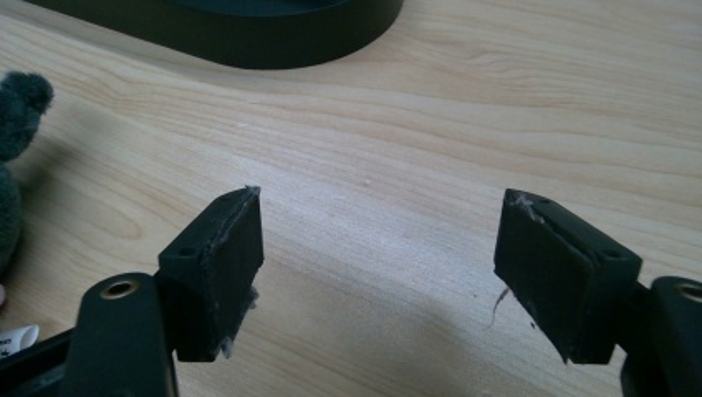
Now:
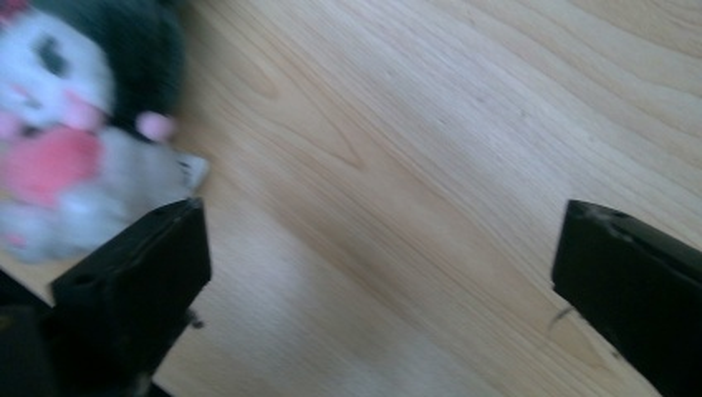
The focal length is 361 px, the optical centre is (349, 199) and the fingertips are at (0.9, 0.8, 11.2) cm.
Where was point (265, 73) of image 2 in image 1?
[129, 216]
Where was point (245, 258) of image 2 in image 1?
out of view
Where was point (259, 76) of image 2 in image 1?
[121, 221]
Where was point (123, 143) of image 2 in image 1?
out of view
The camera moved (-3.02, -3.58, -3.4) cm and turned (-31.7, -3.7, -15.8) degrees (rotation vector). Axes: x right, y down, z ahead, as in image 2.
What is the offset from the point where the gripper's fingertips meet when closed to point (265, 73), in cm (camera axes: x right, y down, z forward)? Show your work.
Match in image 1: (129, 216)
Lens distortion: small
Without the rotation = (129, 216) rotated by (31.7, 3.7, 15.8) degrees = (156, -67)
Disparity in y = -67 - 73 = -140 px
Pixels from centre = -67 - 199 = -266 px
Depth = (focal length * move down - pixels from centre * move ahead) / disparity = (361 * (-3.58) - (-266) * (-3.4)) / (-140) = (-1292.38 - 904.4) / (-140) = -2196.78 / (-140) = 15.7 cm
Right of the camera = (x - centre x) * depth / focal length = (265 - 349) * 15.7 / 361 = -3.7 cm
Down from the camera = (y - centre y) * depth / focal length = (73 - 199) * 15.7 / 361 = -5.5 cm
Offset = (right, down, depth) - fingertips = (-3.7, -5.5, 15.7) - (0.9, 0.8, 11.2) = (-4.6, -6.3, 4.5) cm
Would closing now pinch that exact spot? no
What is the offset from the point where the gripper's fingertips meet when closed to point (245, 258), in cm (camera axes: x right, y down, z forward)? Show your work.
Match in image 1: out of view, so can't triangulate
Depth: about 16.0 cm
Right of the camera = (x - centre x) * depth / focal length = (245 - 349) * 16.0 / 361 = -4.6 cm
Down from the camera = (y - centre y) * depth / focal length = (258 - 199) * 16.0 / 361 = 2.6 cm
Offset = (right, down, depth) - fingertips = (-4.6, 2.6, 16.0) - (0.9, 0.8, 11.2) = (-5.5, 1.8, 4.8) cm
Would closing now pinch that exact spot? no
